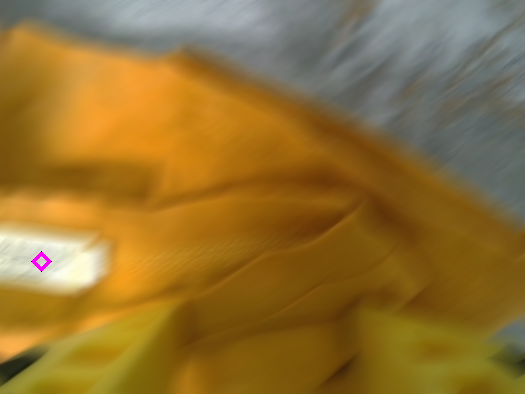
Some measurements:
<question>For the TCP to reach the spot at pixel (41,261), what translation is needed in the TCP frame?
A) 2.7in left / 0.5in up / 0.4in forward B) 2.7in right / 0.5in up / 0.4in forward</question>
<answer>A)</answer>
